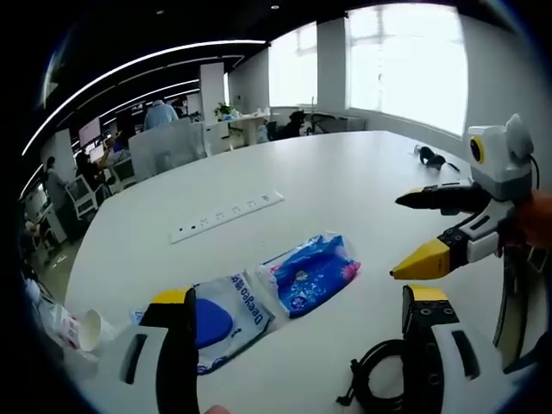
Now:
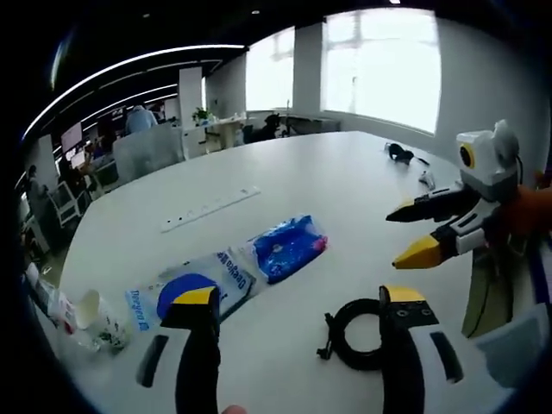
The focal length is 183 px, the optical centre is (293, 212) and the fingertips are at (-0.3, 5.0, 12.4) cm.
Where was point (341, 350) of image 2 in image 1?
[363, 400]
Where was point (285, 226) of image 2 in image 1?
[312, 247]
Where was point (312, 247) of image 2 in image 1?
[342, 275]
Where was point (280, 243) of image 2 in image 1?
[305, 270]
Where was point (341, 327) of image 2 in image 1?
[365, 373]
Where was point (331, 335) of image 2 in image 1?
[354, 384]
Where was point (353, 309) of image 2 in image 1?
[380, 352]
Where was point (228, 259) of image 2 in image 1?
[243, 285]
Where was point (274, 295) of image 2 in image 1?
[295, 332]
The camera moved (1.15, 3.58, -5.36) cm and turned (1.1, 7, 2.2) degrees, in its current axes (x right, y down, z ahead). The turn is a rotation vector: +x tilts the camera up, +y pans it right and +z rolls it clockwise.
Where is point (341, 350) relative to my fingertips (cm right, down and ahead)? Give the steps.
Same point in image 1: (363, 400)
Lens distortion: too large to triangulate
Depth ≈ 16.7 cm
Right of the camera ≈ 5.7 cm
Down from the camera ≈ 16.5 cm
Offset = (right, down, depth) - fingertips = (5.7, 16.5, 16.7) - (-0.3, 5.0, 12.4) = (6.0, 11.5, 4.3) cm
If I closed now, would that point be between the fingertips? no
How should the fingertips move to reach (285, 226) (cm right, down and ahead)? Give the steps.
Same point in image 1: (312, 247)
Lens distortion: small
With the camera's turn undone = (312, 247) rotated by (-1.1, -7, -2.2) degrees = (291, 250)
Disparity in y = 250 - 226 = 24 px
Pixels from centre = 250 - 212 = 38 px
Depth = (focal length * move down - pixels from centre * move ahead) / disparity = (183 * 3.58 - 38 * (-5.36)) / 24 = (655.14 - (-203.68)) / 24 = 858.82 / 24 = 35.8 cm
Right of the camera = (x - centre x) * depth / focal length = (285 - 293) * 35.8 / 183 = -1.6 cm
Down from the camera = (y - centre y) * depth / focal length = (226 - 212) * 35.8 / 183 = 2.7 cm
Offset = (right, down, depth) - fingertips = (-1.6, 2.7, 35.8) - (-0.3, 5.0, 12.4) = (-1.3, -2.3, 23.4) cm
If I closed now, would that point be between the fingertips? no
